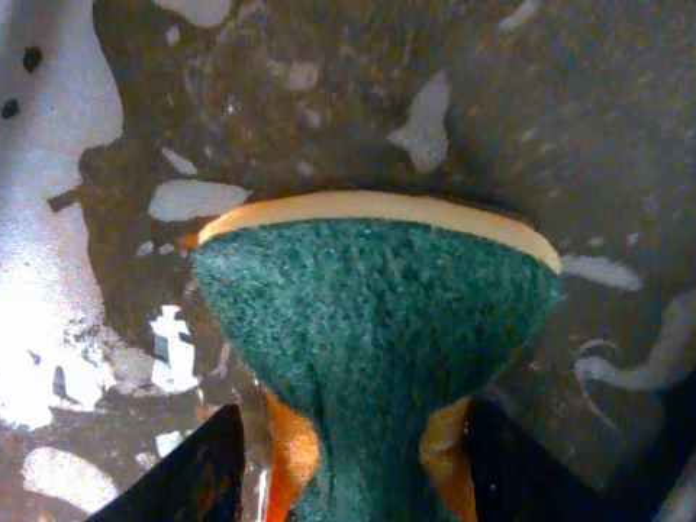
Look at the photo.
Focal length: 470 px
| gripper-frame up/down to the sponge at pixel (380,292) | up: 33 mm |
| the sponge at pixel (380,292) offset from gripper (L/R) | right: 4 mm |
